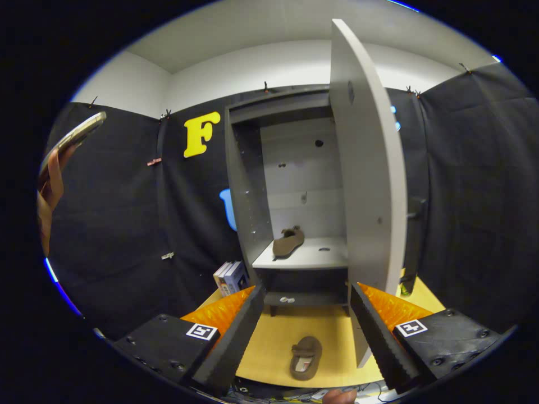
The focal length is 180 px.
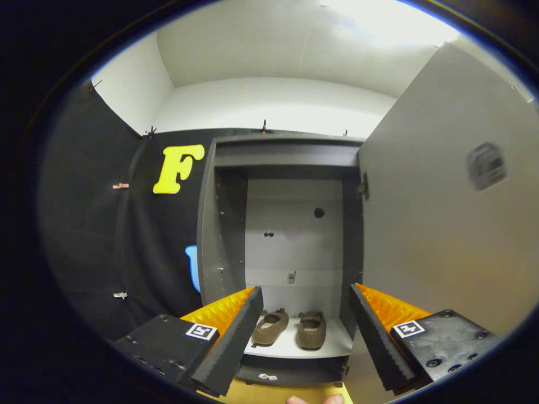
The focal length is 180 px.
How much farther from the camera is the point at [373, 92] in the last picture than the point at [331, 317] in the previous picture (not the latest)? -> 50.3 cm
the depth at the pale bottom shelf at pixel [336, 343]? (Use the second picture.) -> about 33.3 cm
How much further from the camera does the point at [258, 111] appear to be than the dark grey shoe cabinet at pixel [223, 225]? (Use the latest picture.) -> about 49.8 cm
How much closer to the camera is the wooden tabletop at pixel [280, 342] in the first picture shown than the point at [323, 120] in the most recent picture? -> 50.4 cm
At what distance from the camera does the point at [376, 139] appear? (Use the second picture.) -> about 29.1 cm
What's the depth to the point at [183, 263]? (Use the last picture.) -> about 74.1 cm
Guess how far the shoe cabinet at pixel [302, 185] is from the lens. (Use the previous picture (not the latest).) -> about 76.3 cm
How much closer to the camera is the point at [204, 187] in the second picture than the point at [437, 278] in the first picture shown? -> 33.2 cm
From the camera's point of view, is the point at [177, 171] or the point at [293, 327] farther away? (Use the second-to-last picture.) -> the point at [177, 171]
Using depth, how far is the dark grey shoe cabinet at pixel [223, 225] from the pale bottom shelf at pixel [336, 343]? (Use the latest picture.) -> about 49.1 cm
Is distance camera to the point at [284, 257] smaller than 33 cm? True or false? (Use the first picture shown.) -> false
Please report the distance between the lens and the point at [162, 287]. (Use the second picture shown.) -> about 70.4 cm
